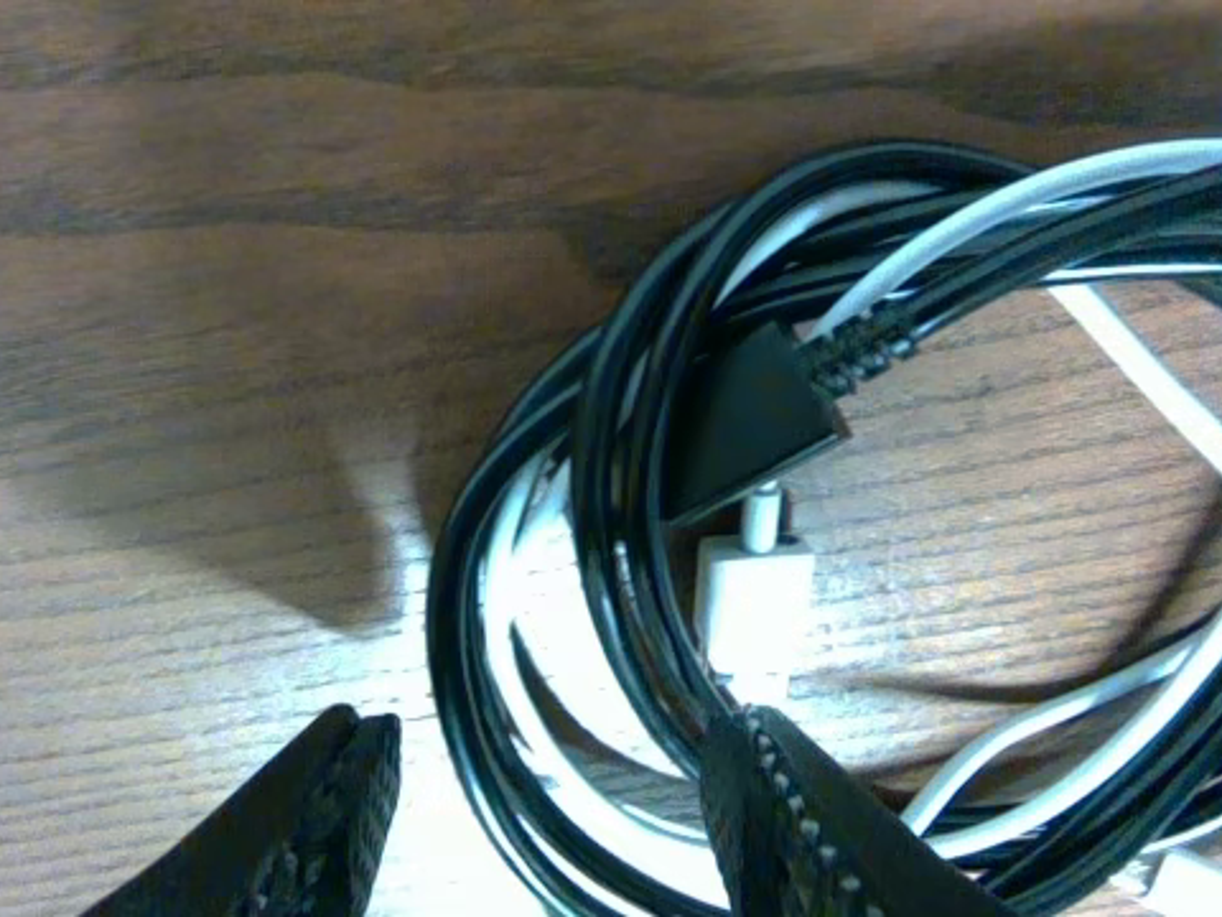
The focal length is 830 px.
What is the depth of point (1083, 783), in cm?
11.4
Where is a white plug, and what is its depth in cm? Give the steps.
Location: (754, 571)
Edge pixels: (698, 588), (808, 595)
Size in pixels = √((808 − 698)² + (595 − 588)²) = 110 px
Physical size ≈ 1.4 cm
Distance from the camera = focal length × physical size / size in pixels = 830 × 1.4 / 110 = 10.6 cm
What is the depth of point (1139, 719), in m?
0.11
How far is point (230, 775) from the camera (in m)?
0.12
